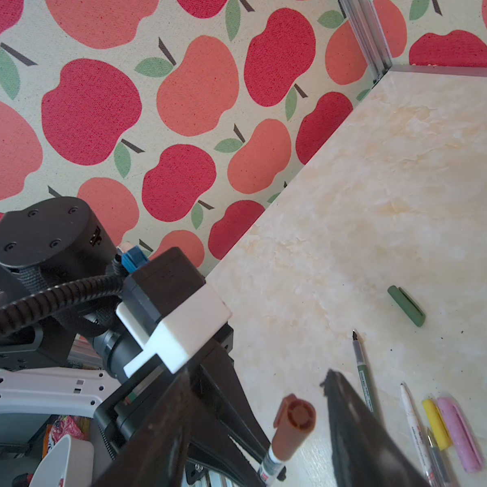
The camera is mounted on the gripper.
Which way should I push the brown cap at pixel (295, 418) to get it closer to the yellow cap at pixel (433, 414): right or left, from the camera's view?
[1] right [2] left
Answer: 1
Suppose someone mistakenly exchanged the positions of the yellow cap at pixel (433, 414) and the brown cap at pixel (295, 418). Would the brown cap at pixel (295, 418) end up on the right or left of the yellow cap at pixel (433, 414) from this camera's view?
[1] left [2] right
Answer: 2
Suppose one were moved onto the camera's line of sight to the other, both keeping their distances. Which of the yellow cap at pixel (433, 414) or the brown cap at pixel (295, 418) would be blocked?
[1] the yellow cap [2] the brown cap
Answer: 1
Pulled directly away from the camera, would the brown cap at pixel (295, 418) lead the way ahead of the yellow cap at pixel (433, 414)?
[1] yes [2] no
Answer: 2
